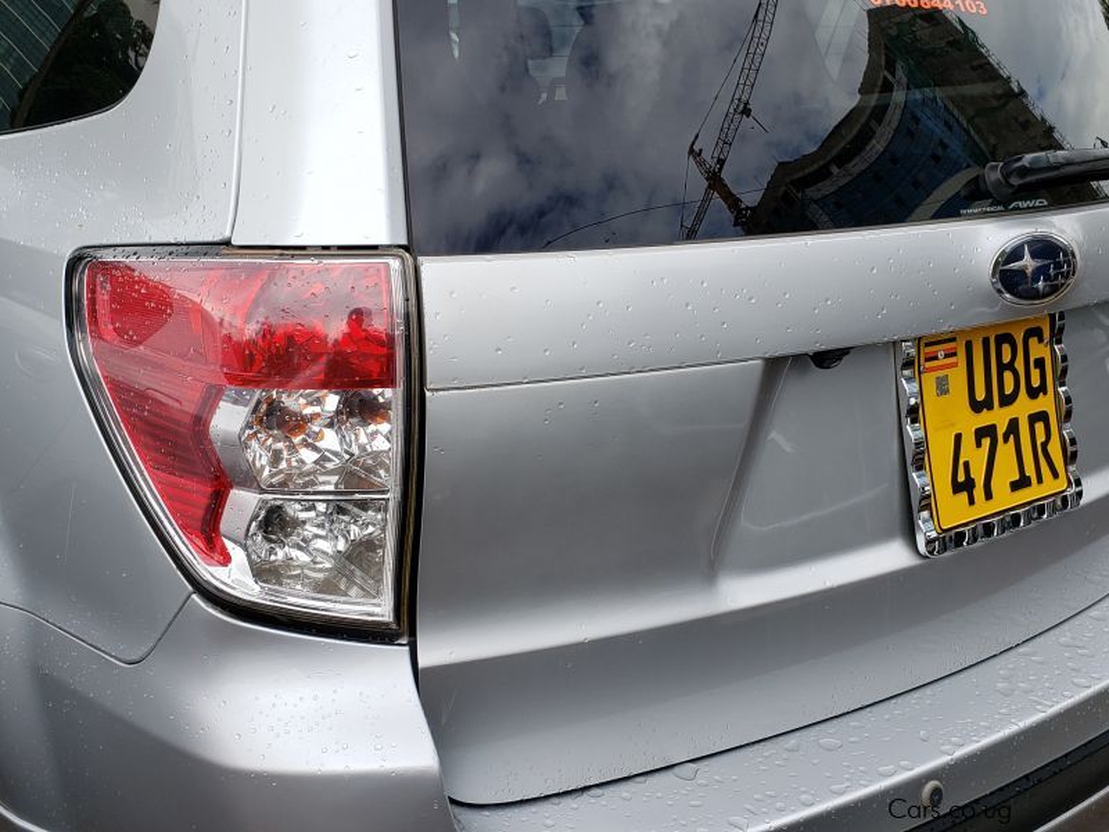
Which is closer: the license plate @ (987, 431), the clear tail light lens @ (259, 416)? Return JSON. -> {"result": "clear tail light lens"}
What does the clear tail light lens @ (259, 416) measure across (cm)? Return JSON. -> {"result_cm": 35.8}
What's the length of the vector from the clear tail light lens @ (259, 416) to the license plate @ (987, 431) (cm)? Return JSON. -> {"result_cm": 71.7}
